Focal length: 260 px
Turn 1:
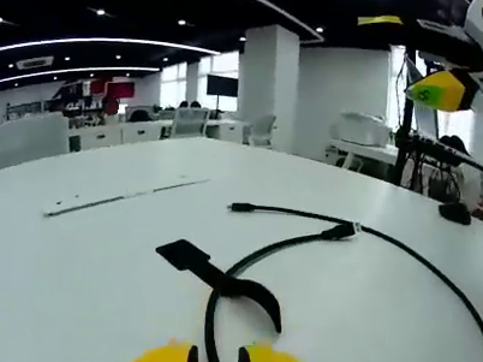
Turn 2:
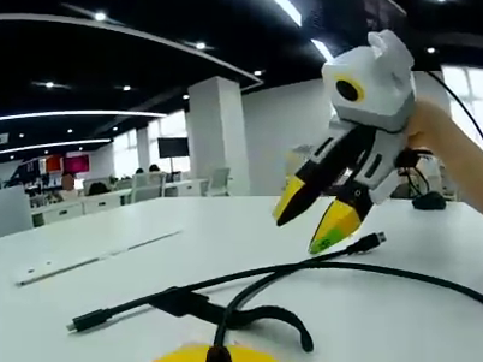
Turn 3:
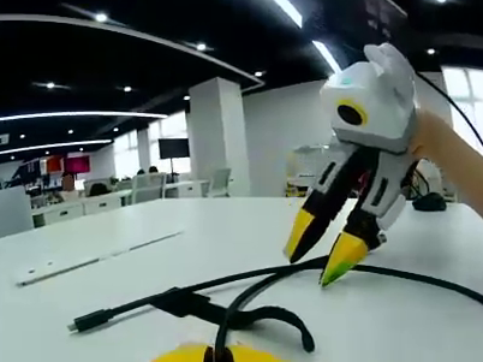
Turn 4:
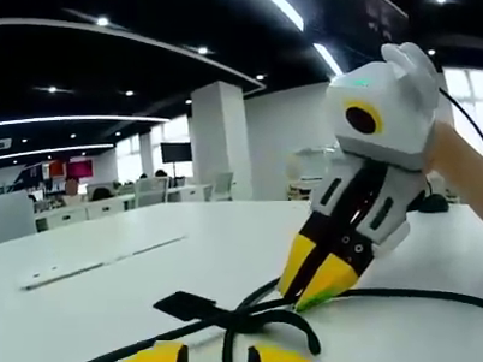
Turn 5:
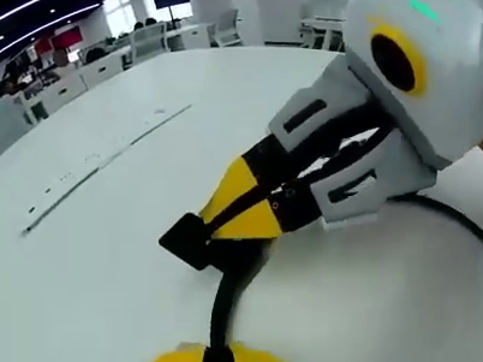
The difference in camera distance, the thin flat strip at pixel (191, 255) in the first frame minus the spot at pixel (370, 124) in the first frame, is -171 cm.
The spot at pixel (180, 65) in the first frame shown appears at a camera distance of 558 cm.
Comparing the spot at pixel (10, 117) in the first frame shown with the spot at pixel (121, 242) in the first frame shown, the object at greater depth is the spot at pixel (10, 117) in the first frame shown.
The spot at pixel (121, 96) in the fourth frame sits 437 cm from the camera.
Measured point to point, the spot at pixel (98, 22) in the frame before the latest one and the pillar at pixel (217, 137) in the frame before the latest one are 270 cm apart.
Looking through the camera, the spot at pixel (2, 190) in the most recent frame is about 32 cm away.
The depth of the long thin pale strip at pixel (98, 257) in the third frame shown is 31 cm.
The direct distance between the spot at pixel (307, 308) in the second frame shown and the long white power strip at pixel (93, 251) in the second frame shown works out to 33 cm.
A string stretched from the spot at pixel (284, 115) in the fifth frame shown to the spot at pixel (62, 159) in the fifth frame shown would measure 37 cm.
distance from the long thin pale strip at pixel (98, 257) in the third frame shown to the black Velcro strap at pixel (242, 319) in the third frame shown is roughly 26 cm
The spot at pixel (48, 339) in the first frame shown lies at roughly 10 cm from the camera.
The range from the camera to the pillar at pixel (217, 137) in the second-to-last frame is 429 cm.
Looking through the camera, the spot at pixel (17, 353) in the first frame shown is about 8 cm away.
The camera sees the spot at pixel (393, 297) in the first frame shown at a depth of 18 cm.
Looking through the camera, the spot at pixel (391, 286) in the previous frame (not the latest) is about 18 cm away.
